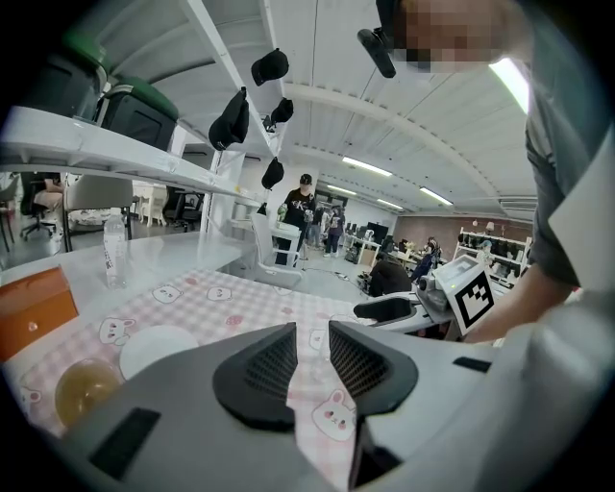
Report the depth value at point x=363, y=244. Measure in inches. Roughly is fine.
~169 inches.

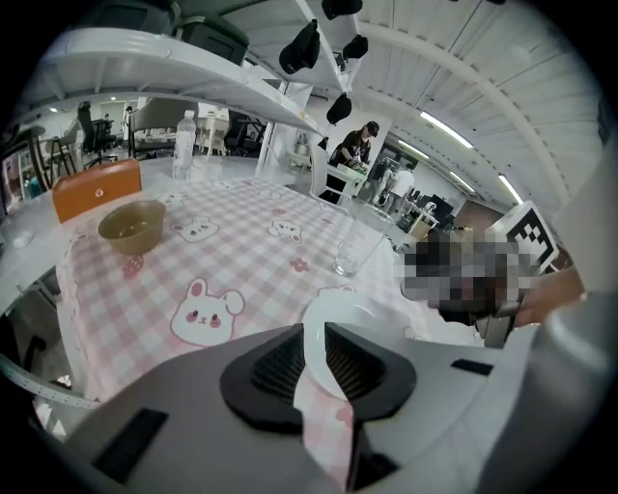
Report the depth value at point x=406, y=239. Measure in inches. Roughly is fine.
~122 inches.

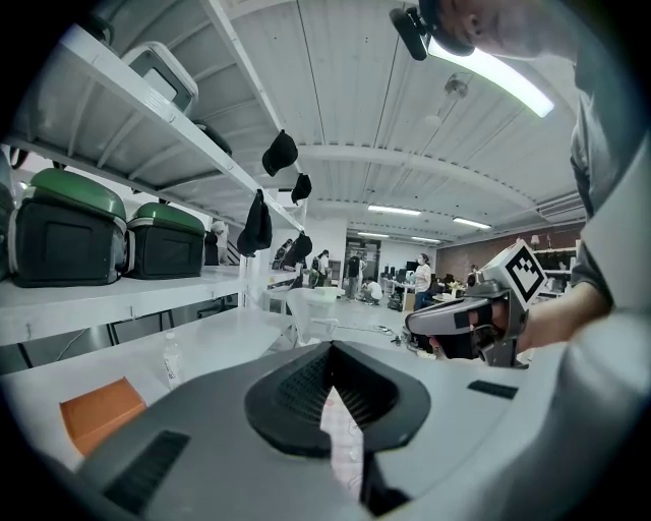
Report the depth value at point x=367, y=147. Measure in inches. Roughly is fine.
~75 inches.

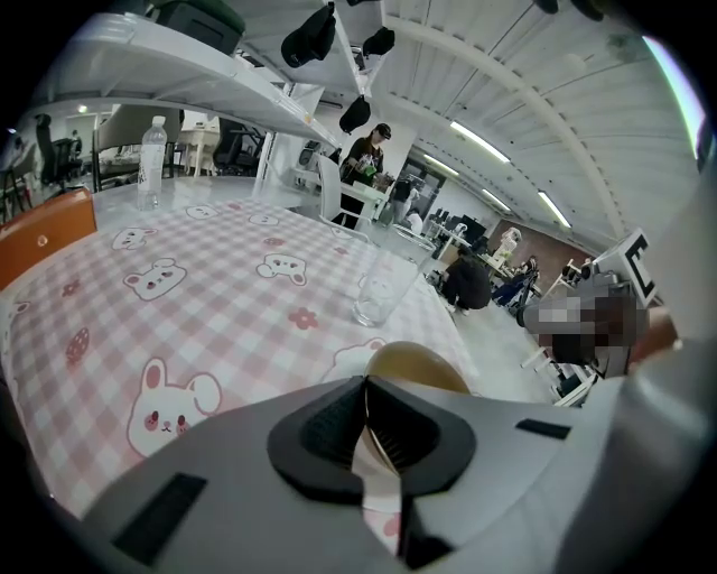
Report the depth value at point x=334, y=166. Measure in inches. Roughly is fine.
~38 inches.

